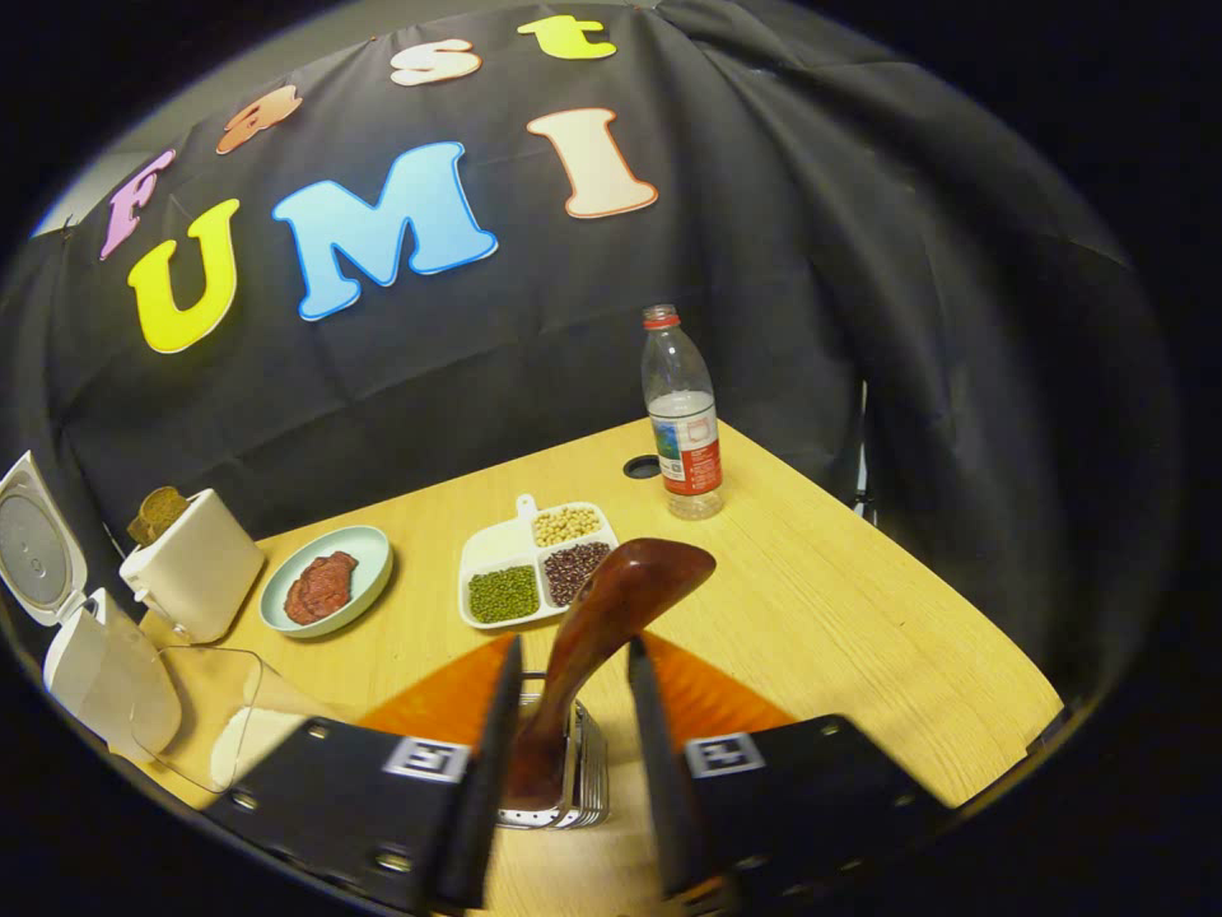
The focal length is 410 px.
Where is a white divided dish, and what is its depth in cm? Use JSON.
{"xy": [498, 549], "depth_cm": 40.4}
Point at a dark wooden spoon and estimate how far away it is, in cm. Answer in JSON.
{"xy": [651, 571], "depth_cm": 10.3}
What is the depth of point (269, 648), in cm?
33.7
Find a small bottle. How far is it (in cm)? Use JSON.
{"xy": [679, 396], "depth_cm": 31.8}
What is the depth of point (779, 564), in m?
0.291
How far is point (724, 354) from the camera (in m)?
0.657
